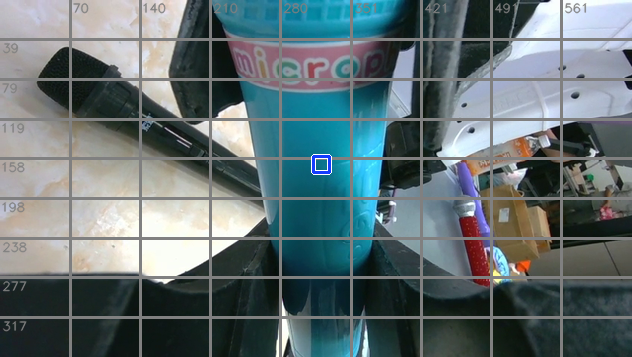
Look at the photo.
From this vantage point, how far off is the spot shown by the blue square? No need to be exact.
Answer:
In this image, the depth of the spot shown by the blue square is roughly 7 cm.
